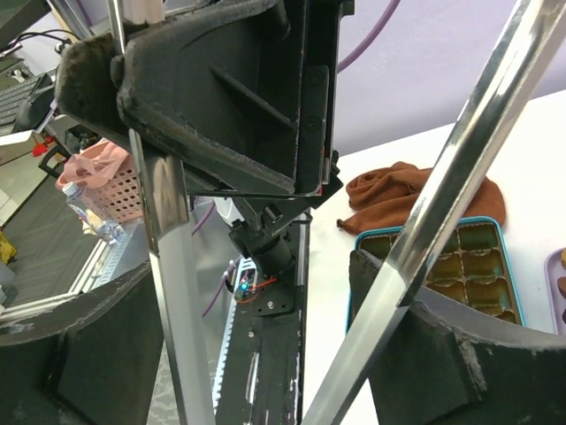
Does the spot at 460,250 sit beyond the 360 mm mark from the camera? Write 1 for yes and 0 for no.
1

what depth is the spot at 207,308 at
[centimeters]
The spot at 207,308 sits about 64.7 cm away.

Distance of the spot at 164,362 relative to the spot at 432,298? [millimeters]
About 592 mm apart.

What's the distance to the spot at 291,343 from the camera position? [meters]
The camera is 0.535 m from the spot at 291,343.

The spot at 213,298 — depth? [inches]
Depth: 26.0 in.

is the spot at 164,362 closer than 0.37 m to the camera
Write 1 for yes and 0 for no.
0

